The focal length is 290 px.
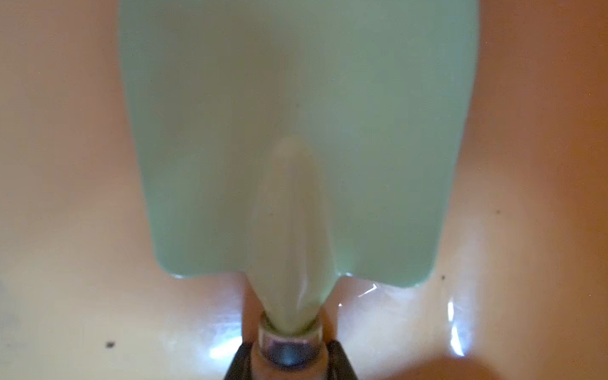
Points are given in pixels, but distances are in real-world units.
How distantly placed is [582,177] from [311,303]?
0.252 feet

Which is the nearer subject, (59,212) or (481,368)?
(59,212)

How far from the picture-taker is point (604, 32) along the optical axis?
0.217 feet

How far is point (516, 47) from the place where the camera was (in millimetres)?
66

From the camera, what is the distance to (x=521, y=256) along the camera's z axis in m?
0.085

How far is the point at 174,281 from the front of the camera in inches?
3.41

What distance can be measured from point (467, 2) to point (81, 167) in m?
0.100

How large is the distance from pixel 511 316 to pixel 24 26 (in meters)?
0.151

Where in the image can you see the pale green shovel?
(297,101)

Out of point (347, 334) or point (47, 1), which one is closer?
point (47, 1)

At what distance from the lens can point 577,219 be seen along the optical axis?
8.2 centimetres

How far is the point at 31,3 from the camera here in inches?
2.39

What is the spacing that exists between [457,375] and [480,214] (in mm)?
58

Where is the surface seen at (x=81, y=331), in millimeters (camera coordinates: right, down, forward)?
(-75, 45, 92)

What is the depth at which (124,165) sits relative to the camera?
0.074m

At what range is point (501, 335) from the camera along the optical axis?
0.095 meters

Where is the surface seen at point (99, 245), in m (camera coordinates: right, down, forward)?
(-0.061, 0.016, 0.081)

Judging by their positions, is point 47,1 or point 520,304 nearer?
point 47,1
